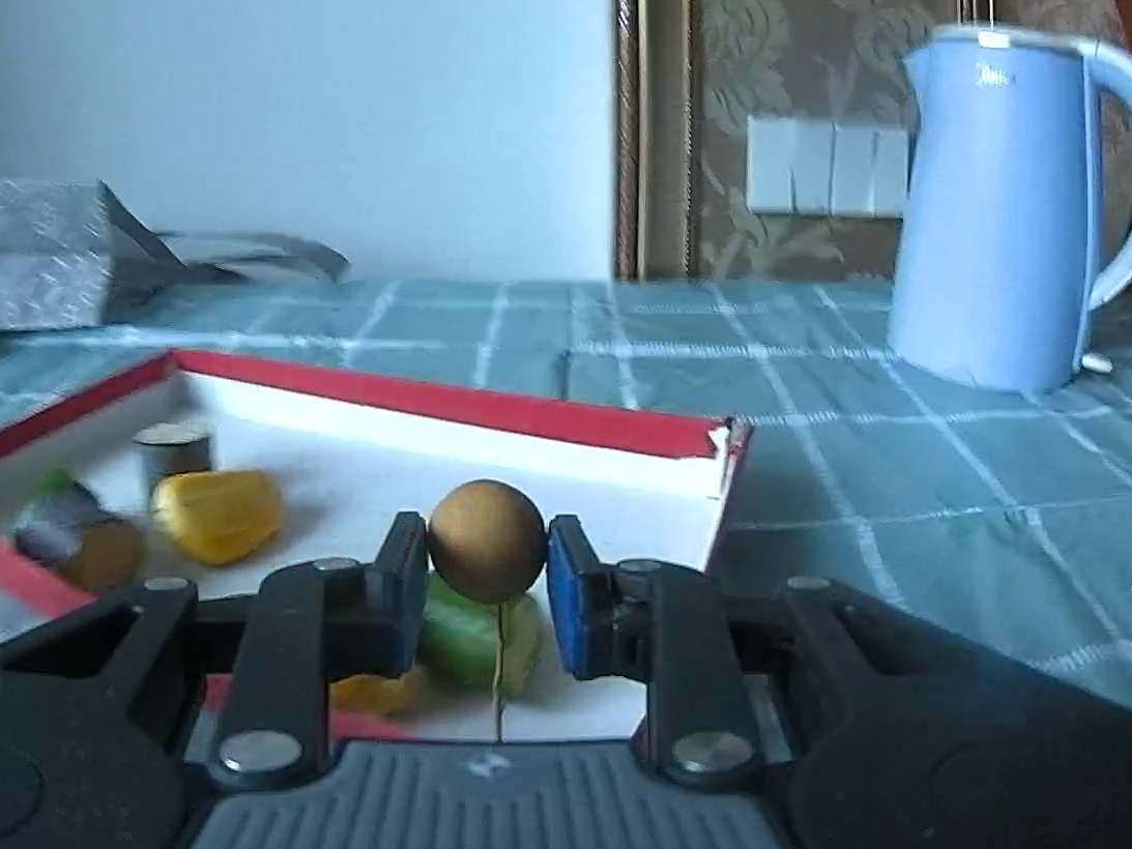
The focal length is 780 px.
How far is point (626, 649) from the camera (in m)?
0.092
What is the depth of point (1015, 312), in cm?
41.2
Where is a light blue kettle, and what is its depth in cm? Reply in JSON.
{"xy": [999, 279], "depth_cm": 41.4}
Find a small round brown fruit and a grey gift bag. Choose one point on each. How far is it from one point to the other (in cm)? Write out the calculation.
Small round brown fruit: pixel (488, 540), depth ≈ 12.5 cm
Grey gift bag: pixel (4, 255), depth ≈ 55.2 cm
Offset across the image ≈ 41.4 cm
Depth offset = 55.2 - 12.5 = 42.7 cm
Straight-line distance = √(offset across the image² + depth offset²) = √(41.4² + 42.7²) = 59.5 cm
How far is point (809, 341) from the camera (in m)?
0.512
